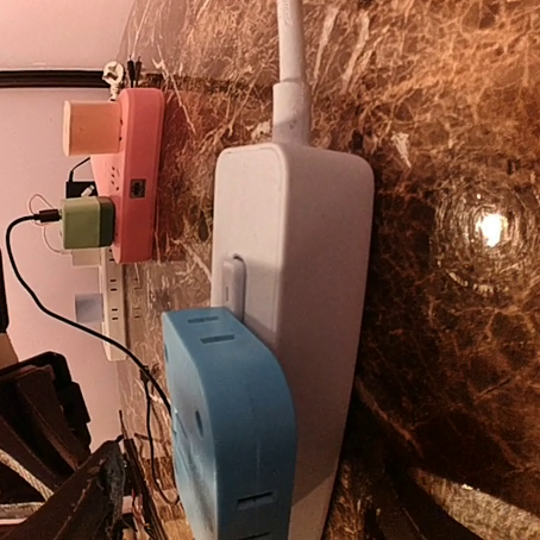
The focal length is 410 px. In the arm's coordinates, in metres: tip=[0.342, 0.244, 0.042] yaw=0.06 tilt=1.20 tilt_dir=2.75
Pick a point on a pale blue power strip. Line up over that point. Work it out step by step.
Pale blue power strip: at (236, 433)
Where the gripper would land: (291, 449)
Gap right in the image ≈ 0.024 m (measured in the arm's xy plane; from this camera angle, the point appears left of the landing spot)
Gap up in the image ≈ 0.023 m
Image right, in the arm's axes = (cos(yaw), sin(yaw)) = (cos(0.06), sin(0.06)) = (0.998, 0.060)
Image up, in the arm's axes = (-sin(yaw), cos(yaw)) = (-0.060, 0.998)
Move = gap right * image right + gap up * image up = 0.024 * (0.998, 0.060) + 0.023 * (-0.060, 0.998) = (0.023, 0.024) m
Target = tip + move = (0.342, 0.244) + (0.023, 0.024) = (0.365, 0.268) m
Distance to move = sqrt(0.023^2 + 0.024^2) = 0.033 m
Lined up already (within 0.02 m)? 0.033 >= 0.02, so no
